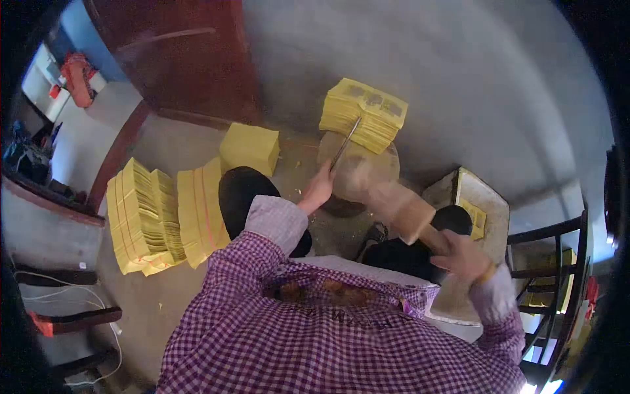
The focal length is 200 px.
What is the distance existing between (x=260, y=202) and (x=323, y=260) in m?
0.183

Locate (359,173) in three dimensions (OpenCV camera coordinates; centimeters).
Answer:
(9.7, -4.6, 39.3)

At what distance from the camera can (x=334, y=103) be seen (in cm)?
49.0

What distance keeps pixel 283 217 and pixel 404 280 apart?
1.009 ft

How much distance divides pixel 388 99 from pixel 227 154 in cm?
61.6

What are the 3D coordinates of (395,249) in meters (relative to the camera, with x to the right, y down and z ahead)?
(0.309, 0.196, 0.679)

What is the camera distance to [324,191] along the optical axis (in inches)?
18.14

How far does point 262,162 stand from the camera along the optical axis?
73.8 cm

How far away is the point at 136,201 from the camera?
21.91 inches

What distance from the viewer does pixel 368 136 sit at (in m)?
0.557

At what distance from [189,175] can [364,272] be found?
0.762 m

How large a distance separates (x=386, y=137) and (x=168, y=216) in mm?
919

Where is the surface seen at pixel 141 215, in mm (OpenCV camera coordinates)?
(-642, 73, 566)

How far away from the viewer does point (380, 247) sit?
699 mm

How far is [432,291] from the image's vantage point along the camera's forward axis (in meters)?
0.399

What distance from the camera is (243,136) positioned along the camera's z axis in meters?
0.748

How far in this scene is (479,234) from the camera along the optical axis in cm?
70.0

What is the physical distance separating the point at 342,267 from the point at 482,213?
2.661 feet
